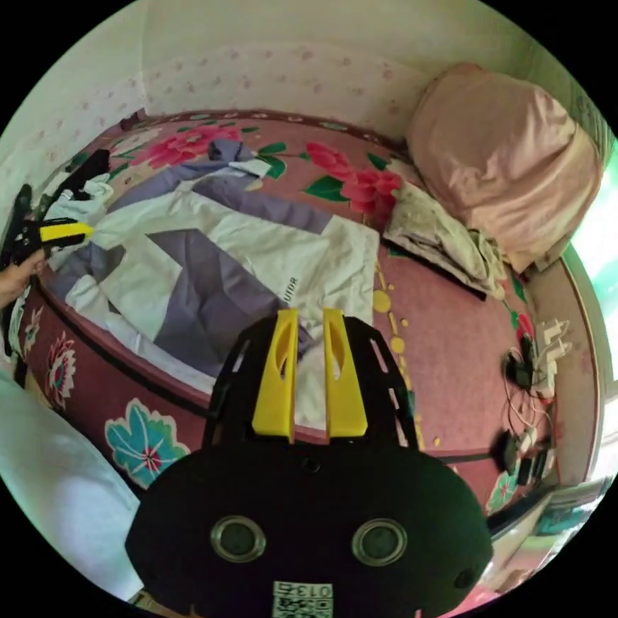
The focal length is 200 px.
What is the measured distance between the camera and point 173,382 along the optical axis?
0.816 ft

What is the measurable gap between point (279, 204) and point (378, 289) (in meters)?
0.291

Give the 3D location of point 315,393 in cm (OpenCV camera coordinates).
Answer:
(0.9, 12.0, 26.7)

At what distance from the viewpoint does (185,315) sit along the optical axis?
27.5 centimetres

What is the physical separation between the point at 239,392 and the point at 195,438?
10.21 inches

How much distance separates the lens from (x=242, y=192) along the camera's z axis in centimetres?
40.2

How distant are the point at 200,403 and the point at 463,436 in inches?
19.20

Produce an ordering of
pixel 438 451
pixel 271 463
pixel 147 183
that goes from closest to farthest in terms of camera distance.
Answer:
1. pixel 271 463
2. pixel 438 451
3. pixel 147 183

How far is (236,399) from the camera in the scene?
0.067 metres

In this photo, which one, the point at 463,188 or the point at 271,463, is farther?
the point at 463,188

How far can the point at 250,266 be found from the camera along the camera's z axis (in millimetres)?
338

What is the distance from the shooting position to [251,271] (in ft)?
1.094

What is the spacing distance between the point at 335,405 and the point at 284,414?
1.8cm

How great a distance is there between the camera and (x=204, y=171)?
0.446m

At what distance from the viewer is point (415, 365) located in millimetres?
331

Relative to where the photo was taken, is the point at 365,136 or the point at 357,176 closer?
the point at 357,176

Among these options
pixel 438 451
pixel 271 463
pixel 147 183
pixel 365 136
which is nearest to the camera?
pixel 271 463

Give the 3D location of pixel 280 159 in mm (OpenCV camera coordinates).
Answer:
(-104, -545, 602)

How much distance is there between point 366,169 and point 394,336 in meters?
0.695

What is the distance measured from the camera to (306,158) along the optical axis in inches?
24.94

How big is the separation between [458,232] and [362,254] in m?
0.278

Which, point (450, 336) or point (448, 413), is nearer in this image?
point (448, 413)

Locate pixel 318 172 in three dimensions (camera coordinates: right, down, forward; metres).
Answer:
(0.033, -0.466, 0.588)
